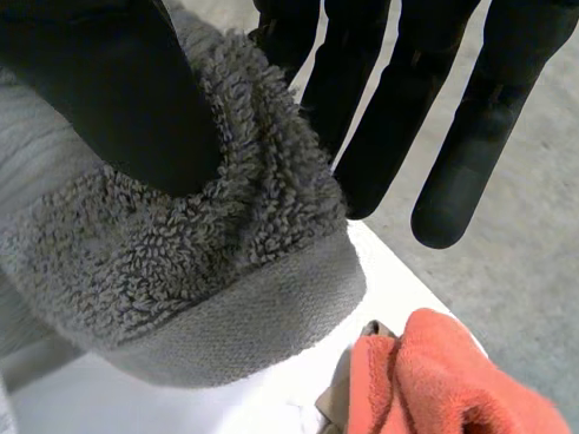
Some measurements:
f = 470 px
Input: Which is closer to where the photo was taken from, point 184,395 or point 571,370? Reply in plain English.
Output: Going with point 184,395.
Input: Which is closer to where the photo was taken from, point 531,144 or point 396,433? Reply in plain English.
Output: Going with point 396,433.
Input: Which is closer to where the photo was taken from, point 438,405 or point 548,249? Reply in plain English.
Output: Going with point 438,405.
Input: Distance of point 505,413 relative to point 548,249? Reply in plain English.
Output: Around 17.0 inches, point to point.
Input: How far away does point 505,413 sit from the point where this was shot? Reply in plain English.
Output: It's about 10.1 inches away.
